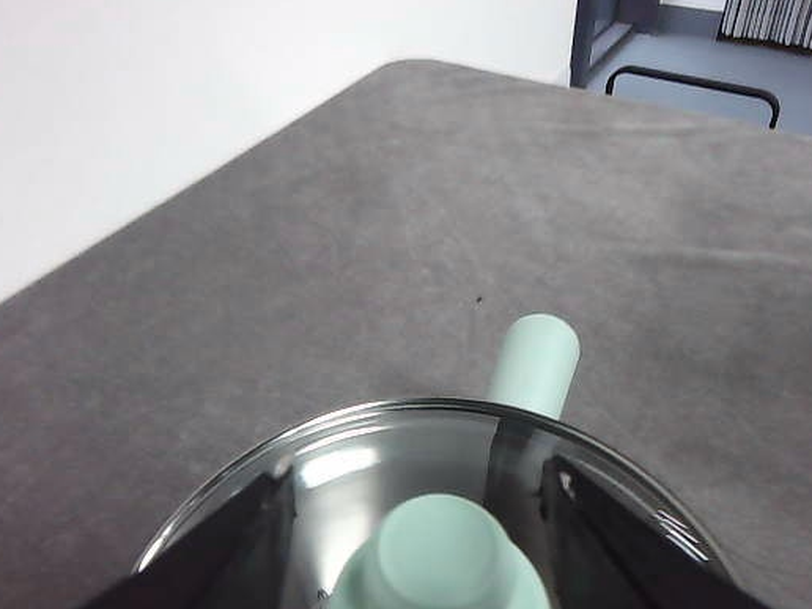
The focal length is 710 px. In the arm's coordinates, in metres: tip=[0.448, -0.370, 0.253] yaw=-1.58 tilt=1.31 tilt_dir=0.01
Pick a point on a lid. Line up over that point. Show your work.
Lid: at (438, 587)
Spot straight below the gripper: (435, 584)
Gap right in the picture ≈ 0.000 m
Gap up in the picture ≈ 0.000 m
Picture right, in the arm's axes = (cos(yaw), sin(yaw)) = (cos(-1.58), sin(-1.58)) = (-0.009, -1.000)
Picture up, in the arm's axes = (-sin(yaw), cos(yaw)) = (1.000, -0.009)
Move = gap right × picture right + gap up × picture up = 0.000 × (-0.009, -1.000) + 0.000 × (1.000, -0.009) = (0.000, 0.000) m
New position = tip + move = (0.448, -0.370) + (0.000, 0.000) = (0.448, -0.370) m
Distance to move = √(0.000² + 0.000²) = 0.000 m
Lined up before moving (within 0.02 m)? 0.000 < 0.02, so yes
